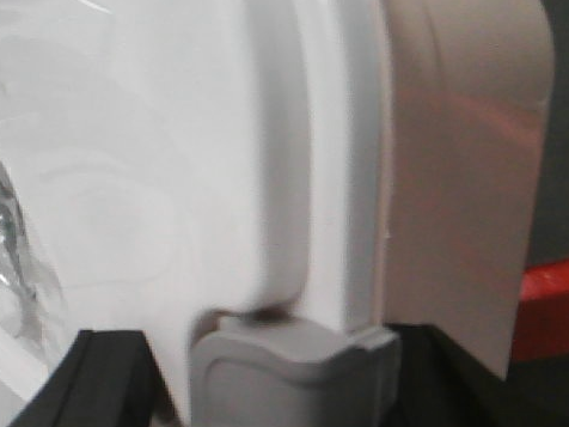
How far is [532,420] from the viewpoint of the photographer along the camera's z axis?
8.2 centimetres

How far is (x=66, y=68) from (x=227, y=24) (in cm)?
4.5

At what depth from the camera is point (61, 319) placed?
15.5 cm

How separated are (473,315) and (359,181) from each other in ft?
0.16

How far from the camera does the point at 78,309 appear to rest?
0.438 feet

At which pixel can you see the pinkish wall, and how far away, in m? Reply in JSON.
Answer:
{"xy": [465, 153], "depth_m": 0.097}

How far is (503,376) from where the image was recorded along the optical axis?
0.12 metres

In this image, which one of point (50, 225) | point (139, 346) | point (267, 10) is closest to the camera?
point (267, 10)

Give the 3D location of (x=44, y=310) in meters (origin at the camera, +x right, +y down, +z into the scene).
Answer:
(-0.069, 0.028, 0.168)

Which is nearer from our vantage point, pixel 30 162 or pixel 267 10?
pixel 267 10

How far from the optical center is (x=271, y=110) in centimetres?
8.3

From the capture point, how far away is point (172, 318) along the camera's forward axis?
0.363 feet

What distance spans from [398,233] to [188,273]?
0.122 feet

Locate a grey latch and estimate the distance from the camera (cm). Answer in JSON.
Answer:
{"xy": [286, 415], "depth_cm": 8.7}

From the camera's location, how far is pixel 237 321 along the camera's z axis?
0.10 m

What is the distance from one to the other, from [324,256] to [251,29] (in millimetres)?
36

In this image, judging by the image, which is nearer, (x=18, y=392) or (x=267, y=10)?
(x=267, y=10)

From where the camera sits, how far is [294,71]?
3.23 inches

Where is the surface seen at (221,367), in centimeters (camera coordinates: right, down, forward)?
(-1.0, 2.5, 9.6)
